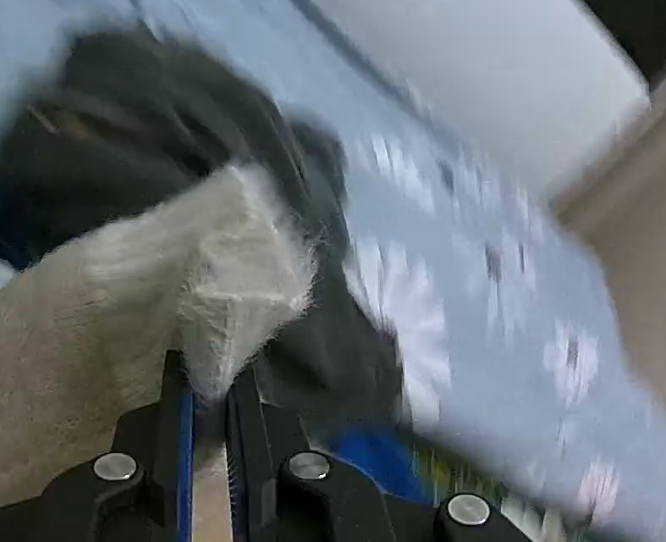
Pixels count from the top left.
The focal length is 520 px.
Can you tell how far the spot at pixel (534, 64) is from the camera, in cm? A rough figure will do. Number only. 140
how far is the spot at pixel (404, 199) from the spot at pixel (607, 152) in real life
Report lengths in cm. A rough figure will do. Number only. 120
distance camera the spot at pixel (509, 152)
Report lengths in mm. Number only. 1573
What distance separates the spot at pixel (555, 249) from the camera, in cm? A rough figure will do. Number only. 120
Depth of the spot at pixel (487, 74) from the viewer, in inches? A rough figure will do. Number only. 56
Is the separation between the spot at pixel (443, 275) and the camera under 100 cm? Yes.
